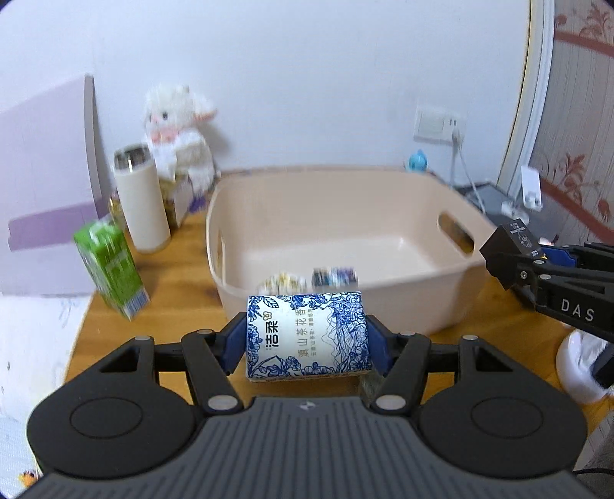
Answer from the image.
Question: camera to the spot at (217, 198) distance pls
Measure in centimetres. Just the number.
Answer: 29.5

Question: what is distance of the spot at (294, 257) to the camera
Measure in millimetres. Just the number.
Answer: 400

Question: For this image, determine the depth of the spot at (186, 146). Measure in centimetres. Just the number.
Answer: 46.7

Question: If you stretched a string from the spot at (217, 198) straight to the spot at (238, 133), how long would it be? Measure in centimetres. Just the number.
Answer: 37.5

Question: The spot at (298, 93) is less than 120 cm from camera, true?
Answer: yes

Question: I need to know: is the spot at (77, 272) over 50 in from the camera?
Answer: no

